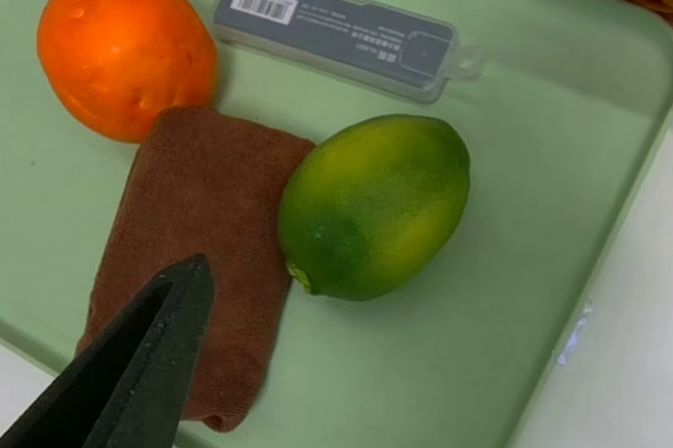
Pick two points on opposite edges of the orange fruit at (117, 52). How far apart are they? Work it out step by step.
Real size ≈ 7.1 cm
Edges: (52, 89), (194, 10)
Apparent size = √((194 − 52)² + (89 − 10)²) = 162 px
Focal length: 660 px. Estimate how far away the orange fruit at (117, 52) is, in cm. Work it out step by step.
Depth = focal length × real size / apparent size = 660 × 7.1 / 162 = 28.9 cm
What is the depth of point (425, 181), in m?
0.25
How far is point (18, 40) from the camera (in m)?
0.37
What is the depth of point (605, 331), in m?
0.28
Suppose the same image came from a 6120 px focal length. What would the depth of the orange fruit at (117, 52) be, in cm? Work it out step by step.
Depth = focal length × real size / apparent size = 6120 × 7.1 / 162 = 268.2 cm
